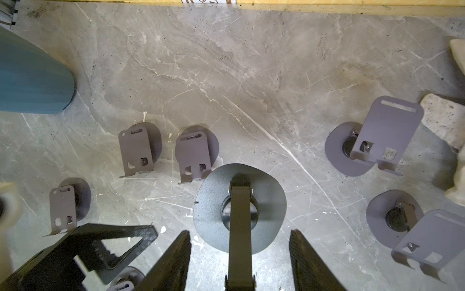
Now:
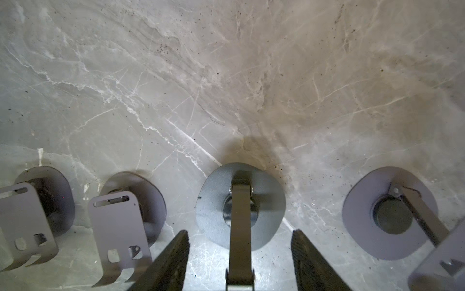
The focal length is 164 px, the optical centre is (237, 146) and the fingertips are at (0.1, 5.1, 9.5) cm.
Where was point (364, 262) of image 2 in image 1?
[339, 178]
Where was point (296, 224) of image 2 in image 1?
[297, 156]
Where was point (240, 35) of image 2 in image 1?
[267, 51]
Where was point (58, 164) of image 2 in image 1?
[154, 120]
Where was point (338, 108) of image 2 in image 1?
[321, 89]
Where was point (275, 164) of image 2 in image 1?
[285, 120]
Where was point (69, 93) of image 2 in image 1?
[167, 80]
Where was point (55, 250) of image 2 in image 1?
[152, 168]
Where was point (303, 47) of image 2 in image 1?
[301, 58]
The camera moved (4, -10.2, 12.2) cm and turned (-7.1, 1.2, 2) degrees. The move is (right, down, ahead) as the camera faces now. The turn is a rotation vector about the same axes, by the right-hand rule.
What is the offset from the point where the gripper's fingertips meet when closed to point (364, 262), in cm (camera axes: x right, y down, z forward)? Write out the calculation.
Match in image 1: (339, 178)
Lens distortion: small
Corrected for the turn = (339, 178) rotated by (7.1, -1.2, -2) degrees = (334, 154)
Parallax in y = 154 - 262 = -108 px
Pixels from centre = 154 - 146 = 8 px
Depth = (focal length · move down - pixels from centre · move ahead) / parallax = (164 · (-10.2) - 8 · 12.2) / (-108) = (-1672.8 - 97.6) / (-108) = -1770.4 / (-108) = 16.4 cm
Right of the camera ≈ 12.8 cm
Down from the camera ≈ 10.8 cm
From the fingertips = (right, down, depth) - fingertips = (12.8, 10.8, 16.4) - (0.1, 5.1, 9.5) = (12.7, 5.7, 6.9) cm
Would the fingertips close on that exact spot? no
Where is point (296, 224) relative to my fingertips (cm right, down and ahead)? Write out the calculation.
Match in image 1: (297, 156)
Lens distortion: small
Corrected for the turn = (297, 156) rotated by (7.1, -1.2, -2) degrees = (293, 134)
Parallax in y = 134 - 224 = -90 px
Pixels from centre = 134 - 146 = -12 px
Depth = (focal length · move down - pixels from centre · move ahead) / parallax = (164 · (-10.2) - (-12) · 12.2) / (-90) = (-1672.8 - (-146.4)) / (-90) = -1526.4 / (-90) = 17.0 cm
Right of the camera ≈ 6.0 cm
Down from the camera ≈ 7.5 cm
From the fingertips = (right, down, depth) - fingertips = (6.0, 7.5, 17.0) - (0.1, 5.1, 9.5) = (5.9, 2.4, 7.5) cm
Would the fingertips close on that exact spot? no
